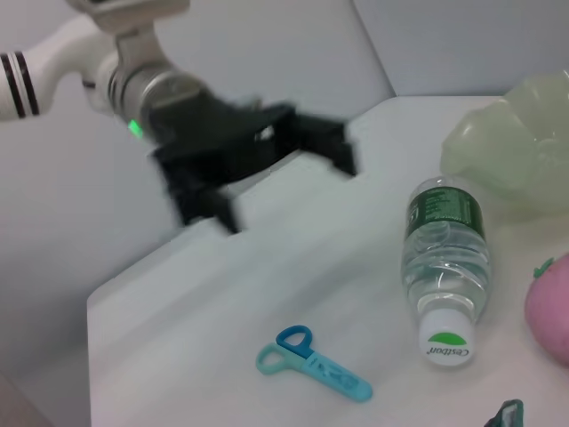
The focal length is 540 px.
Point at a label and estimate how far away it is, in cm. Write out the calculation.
Position in the image: (439, 204)
Endpoints: (408, 211), (481, 212)
Apparent span = √((481 − 408)² + (212 − 211)²) = 73 px
Real span ≈ 5.3 cm
Depth = focal length × real span ÷ apparent span = 540 × 5.3 ÷ 73 = 39.2 cm
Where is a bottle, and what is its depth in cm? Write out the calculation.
Position in the image: (445, 266)
Endpoints: (402, 270), (490, 270)
Apparent span = 490 − 402 = 88 px
Real span ≈ 5.7 cm
Depth = focal length × real span ÷ apparent span = 540 × 5.7 ÷ 88 = 35.0 cm
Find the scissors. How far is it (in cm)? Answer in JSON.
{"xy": [299, 358], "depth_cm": 41.5}
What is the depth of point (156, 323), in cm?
60.9
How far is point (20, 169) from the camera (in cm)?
74.4
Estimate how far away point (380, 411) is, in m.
0.341
